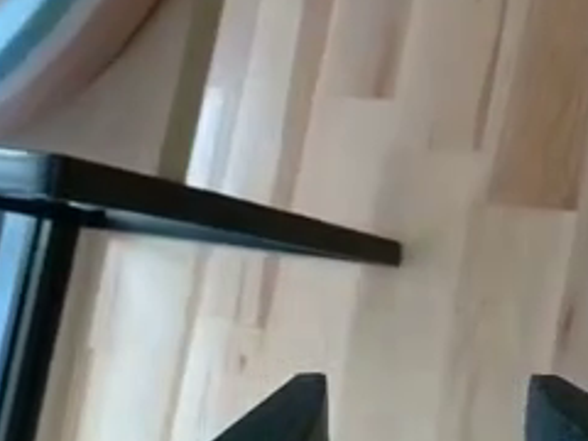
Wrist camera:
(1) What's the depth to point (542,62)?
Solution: Somewhere near 32.3 cm.
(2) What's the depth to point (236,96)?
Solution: Somewhere near 41.6 cm.
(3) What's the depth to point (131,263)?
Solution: Somewhere near 43.1 cm.
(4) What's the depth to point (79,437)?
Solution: Somewhere near 42.4 cm.
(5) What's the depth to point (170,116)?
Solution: Somewhere near 22.6 cm.
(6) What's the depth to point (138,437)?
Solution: Somewhere near 40.1 cm.
